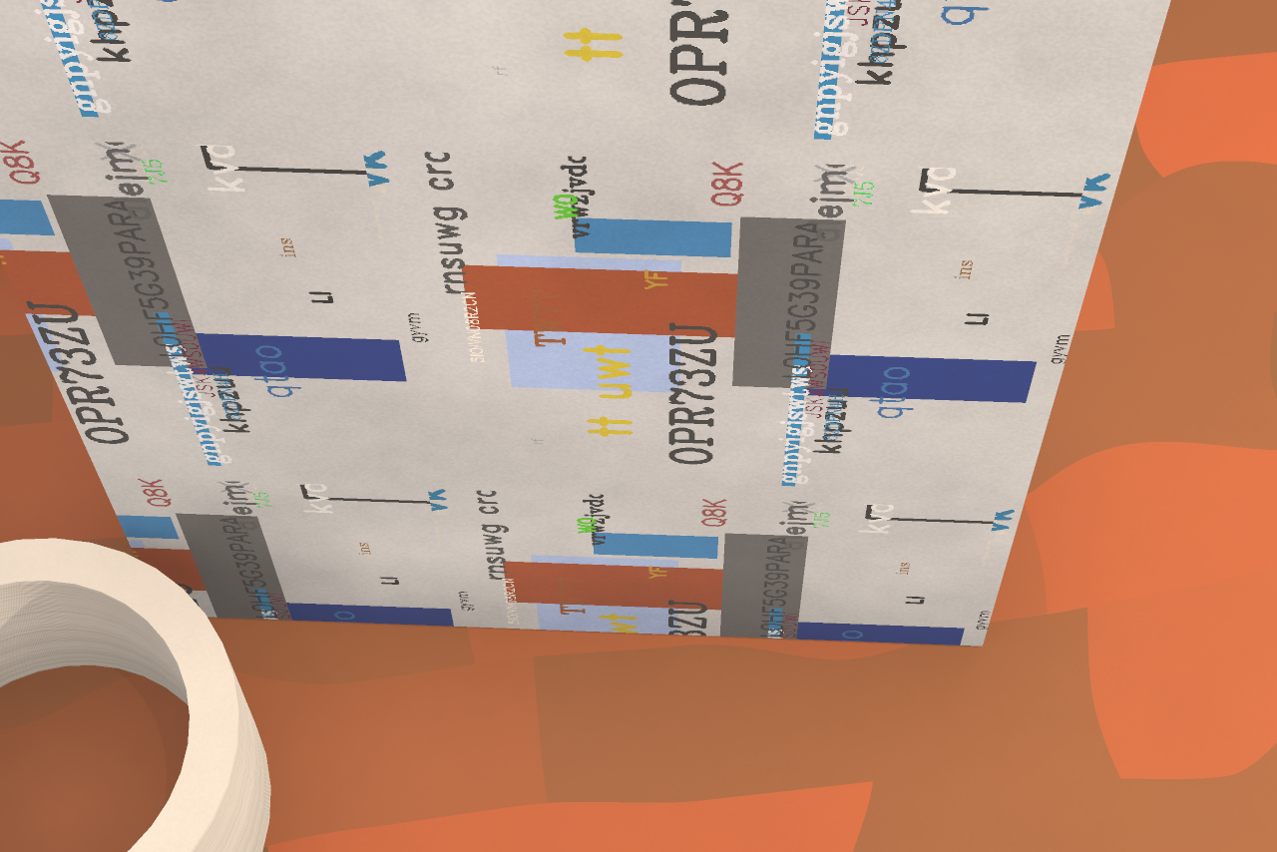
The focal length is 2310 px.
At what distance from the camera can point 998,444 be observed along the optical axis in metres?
0.478

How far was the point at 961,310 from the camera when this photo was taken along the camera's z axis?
43.4 centimetres

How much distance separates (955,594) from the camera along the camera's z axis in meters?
0.541

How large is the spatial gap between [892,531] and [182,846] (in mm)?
169

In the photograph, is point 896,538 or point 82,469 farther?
point 82,469

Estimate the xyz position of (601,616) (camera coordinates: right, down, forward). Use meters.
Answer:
(-0.009, 0.046, 0.561)

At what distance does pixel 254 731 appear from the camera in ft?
1.762

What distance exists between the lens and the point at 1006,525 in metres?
0.509

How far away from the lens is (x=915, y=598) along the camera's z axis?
0.544 meters

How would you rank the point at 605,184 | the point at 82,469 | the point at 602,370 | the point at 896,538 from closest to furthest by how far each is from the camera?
the point at 605,184, the point at 602,370, the point at 896,538, the point at 82,469

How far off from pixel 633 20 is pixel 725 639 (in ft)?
0.774

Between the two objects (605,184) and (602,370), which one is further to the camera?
(602,370)

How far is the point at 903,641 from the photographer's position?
0.566 metres

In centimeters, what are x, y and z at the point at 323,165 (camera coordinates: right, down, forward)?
(-5.5, -4.6, 40.3)

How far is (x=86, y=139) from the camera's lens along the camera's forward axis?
1.309 feet

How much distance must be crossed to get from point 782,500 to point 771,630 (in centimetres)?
6.8

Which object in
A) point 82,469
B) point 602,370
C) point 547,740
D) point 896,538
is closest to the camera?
point 602,370

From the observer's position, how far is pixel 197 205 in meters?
0.415

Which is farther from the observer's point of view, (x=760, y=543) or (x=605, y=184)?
(x=760, y=543)

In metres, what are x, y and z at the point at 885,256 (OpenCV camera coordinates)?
(0.045, -0.031, 0.419)

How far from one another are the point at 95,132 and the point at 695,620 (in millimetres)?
218

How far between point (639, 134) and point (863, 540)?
0.157 m

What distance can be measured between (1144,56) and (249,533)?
0.250 metres
